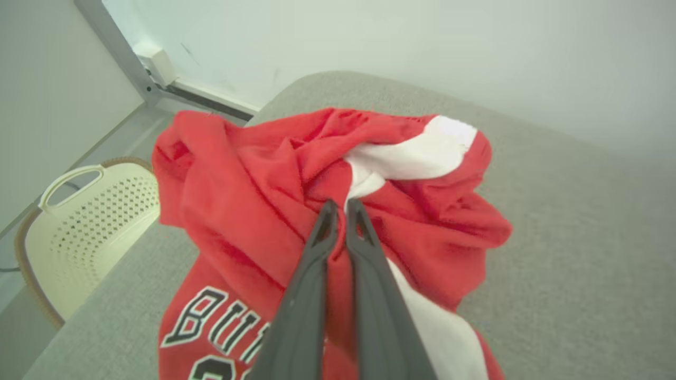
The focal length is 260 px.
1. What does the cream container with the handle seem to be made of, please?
Perforated plastic
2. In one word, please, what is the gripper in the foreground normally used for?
Grasping
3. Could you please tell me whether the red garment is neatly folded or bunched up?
The red garment is bunched up and hanging from the gripper.
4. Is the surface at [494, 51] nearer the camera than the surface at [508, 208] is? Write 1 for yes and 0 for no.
0
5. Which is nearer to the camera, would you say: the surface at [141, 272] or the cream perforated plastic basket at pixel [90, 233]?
surface at [141, 272]
